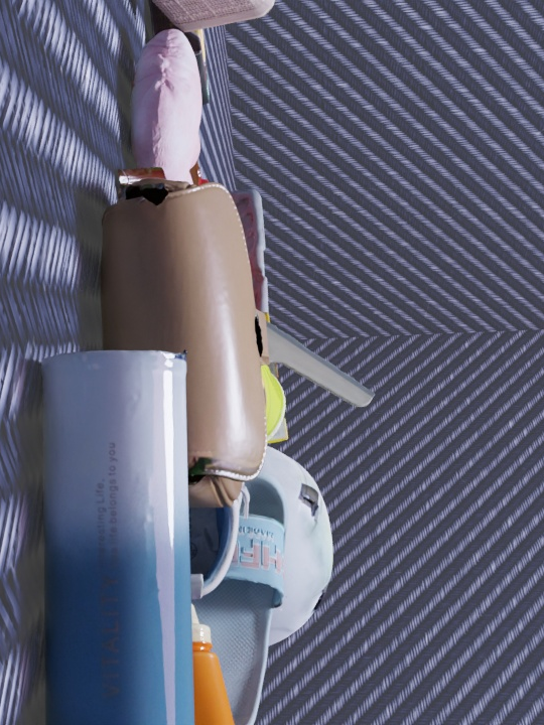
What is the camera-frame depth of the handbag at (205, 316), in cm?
56.0
